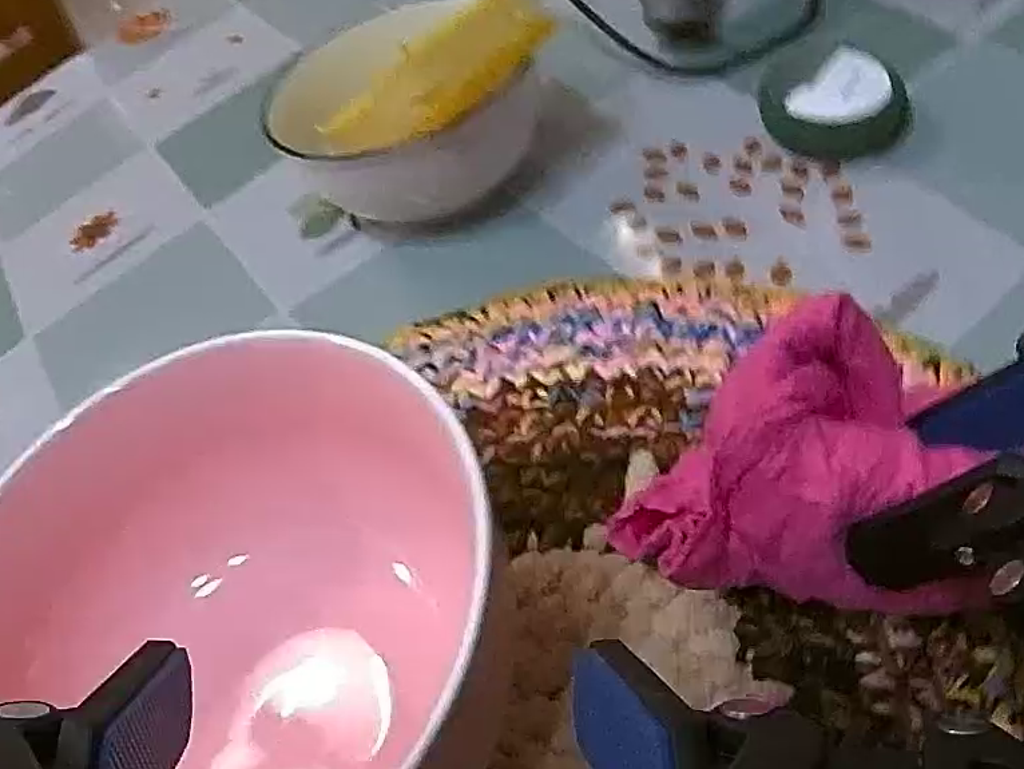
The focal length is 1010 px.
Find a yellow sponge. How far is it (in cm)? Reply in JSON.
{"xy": [483, 44], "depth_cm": 33.4}
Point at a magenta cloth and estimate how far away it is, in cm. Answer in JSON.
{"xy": [802, 450], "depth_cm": 20.3}
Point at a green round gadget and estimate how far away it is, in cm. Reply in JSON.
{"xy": [832, 99], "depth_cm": 34.7}
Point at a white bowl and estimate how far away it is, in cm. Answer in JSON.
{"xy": [431, 178], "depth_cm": 36.3}
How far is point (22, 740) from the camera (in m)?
0.091
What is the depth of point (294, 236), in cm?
44.1
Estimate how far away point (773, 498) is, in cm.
20.5
